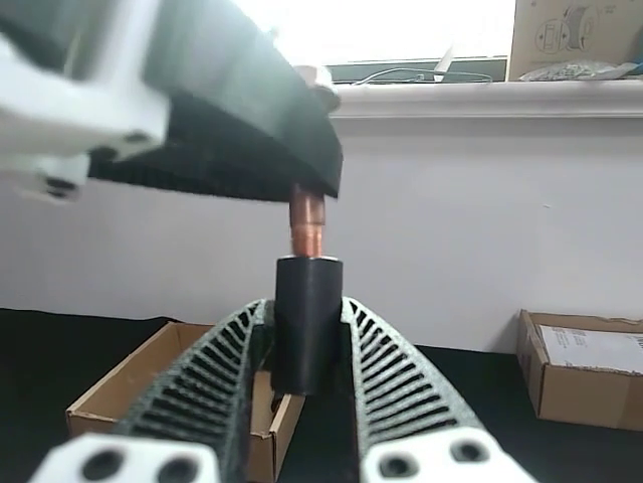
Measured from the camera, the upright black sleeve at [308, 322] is 4.9 in away.
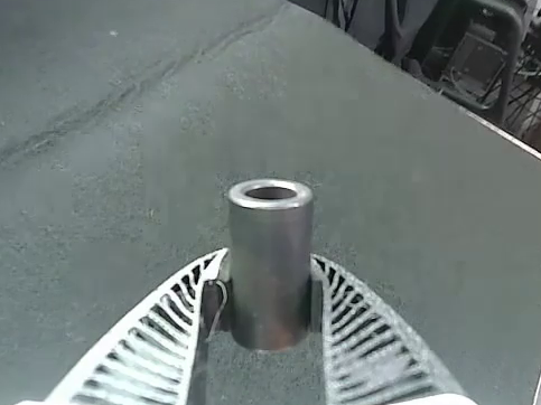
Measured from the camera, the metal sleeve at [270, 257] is 4.6 in away.
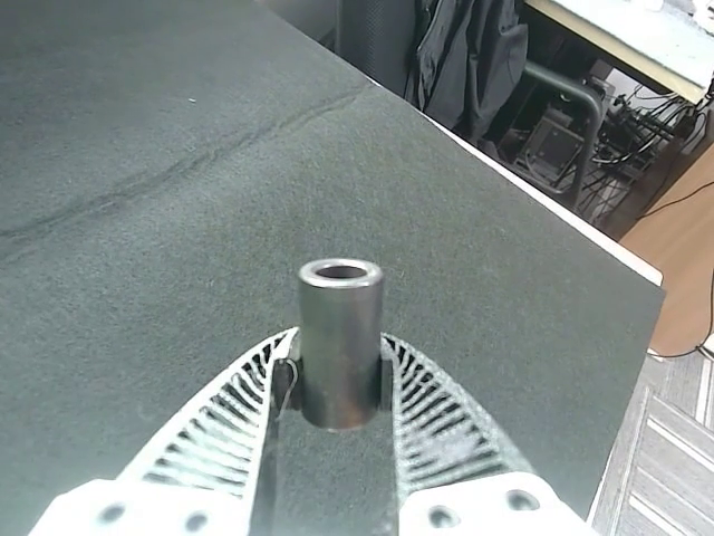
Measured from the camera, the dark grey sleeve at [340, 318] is 4.5 in away.
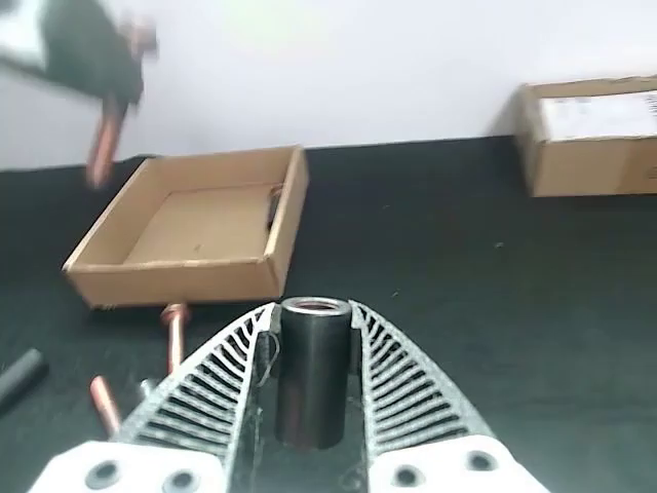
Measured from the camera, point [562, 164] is 14.9 in away.
